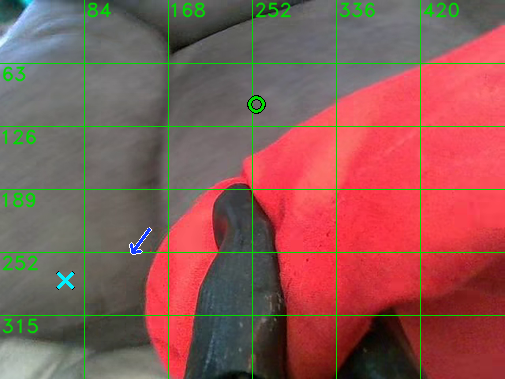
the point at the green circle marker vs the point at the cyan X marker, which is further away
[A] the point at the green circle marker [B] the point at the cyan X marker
A

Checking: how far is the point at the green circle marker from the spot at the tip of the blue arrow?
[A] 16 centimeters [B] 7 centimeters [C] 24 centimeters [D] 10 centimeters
C

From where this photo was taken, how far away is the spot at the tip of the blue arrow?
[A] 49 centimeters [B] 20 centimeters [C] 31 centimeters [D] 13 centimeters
C

